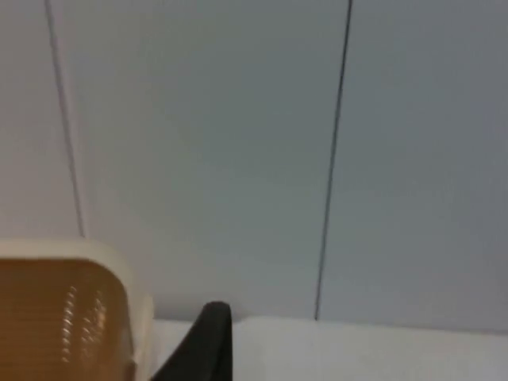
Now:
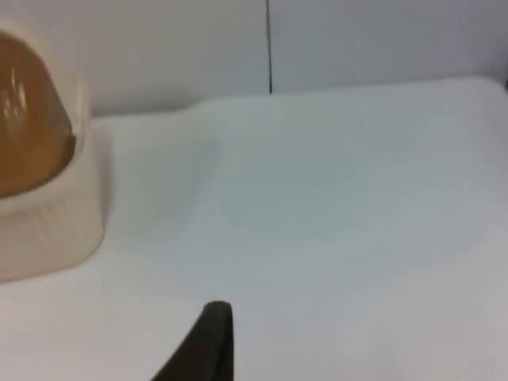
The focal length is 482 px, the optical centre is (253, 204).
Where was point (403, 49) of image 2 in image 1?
[439, 300]
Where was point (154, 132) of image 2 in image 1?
hidden
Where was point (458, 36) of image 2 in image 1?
[492, 297]
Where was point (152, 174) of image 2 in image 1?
out of view
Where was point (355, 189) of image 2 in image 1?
out of view
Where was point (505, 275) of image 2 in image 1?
out of view
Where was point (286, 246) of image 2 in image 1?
out of view
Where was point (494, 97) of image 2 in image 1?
out of view
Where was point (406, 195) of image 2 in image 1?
out of view
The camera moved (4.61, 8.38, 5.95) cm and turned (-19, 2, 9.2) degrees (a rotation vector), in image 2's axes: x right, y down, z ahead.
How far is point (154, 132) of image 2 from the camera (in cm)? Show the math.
In image 1: hidden, so can't triangulate
Depth by eye ≈ 76.0 cm
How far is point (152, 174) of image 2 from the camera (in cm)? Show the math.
In image 1: out of view, so can't triangulate
Depth by eye ≈ 68.2 cm
